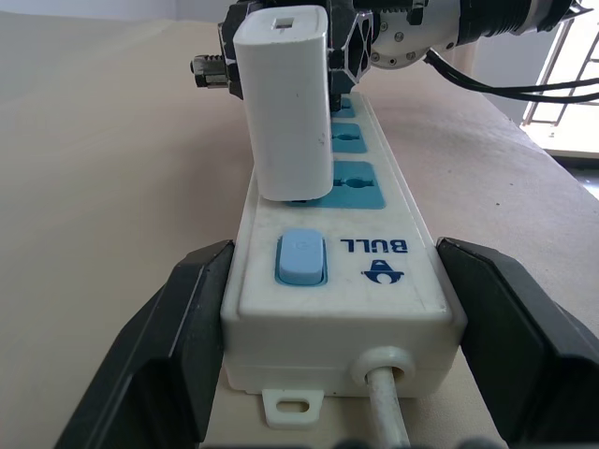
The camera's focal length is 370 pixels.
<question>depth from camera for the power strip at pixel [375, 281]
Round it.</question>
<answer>Close to 3 in.</answer>
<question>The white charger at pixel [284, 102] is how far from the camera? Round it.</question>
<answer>I'd say 4 in.</answer>
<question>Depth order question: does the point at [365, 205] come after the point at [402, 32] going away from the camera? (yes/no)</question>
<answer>No</answer>
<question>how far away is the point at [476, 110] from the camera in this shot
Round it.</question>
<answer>Looks like 12 in.</answer>
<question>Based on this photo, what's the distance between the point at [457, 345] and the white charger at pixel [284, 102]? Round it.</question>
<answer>Estimated: 3 in.</answer>
